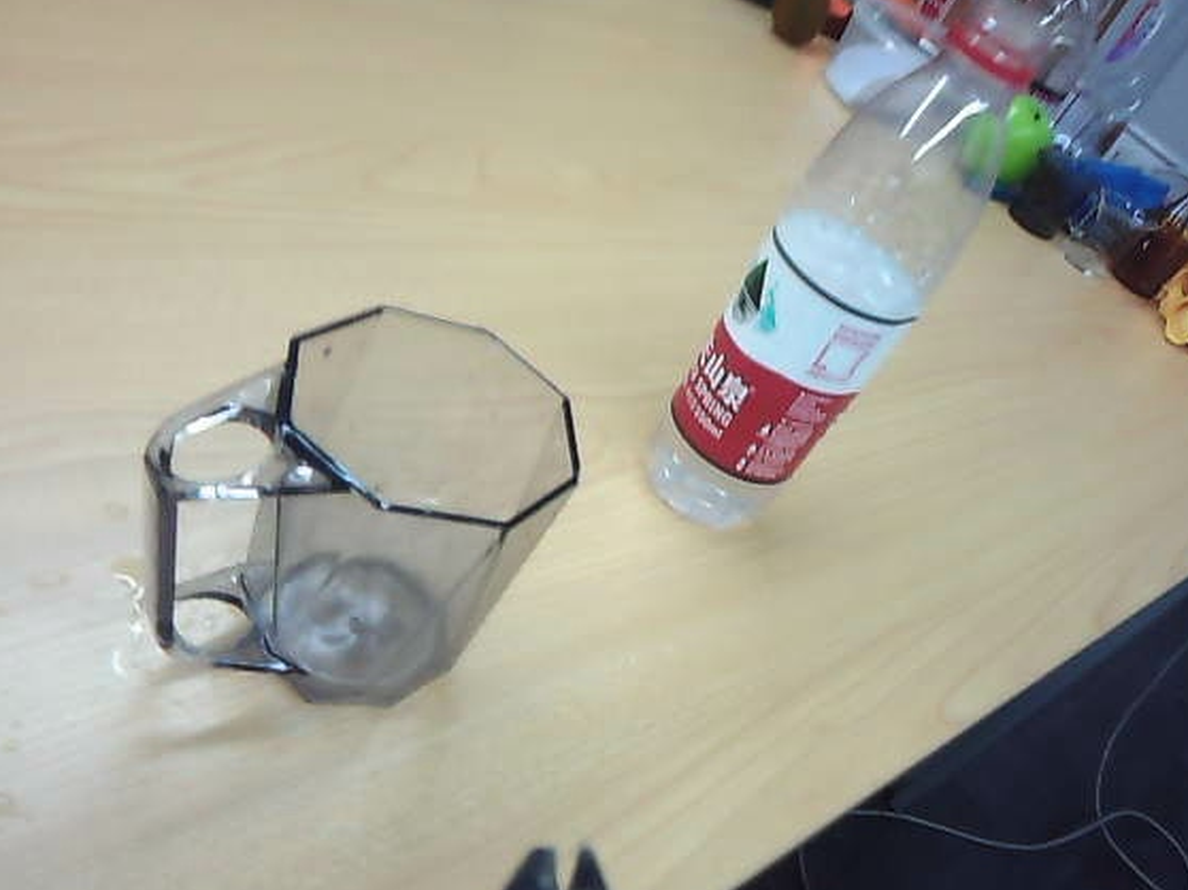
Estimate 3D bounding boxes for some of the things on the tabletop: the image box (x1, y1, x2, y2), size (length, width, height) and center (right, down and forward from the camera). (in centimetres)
1. transparent gray mug: [145, 307, 579, 705]; [9.9, 7.8, 10.7]; [-7.1, 2.5, 29.0] cm

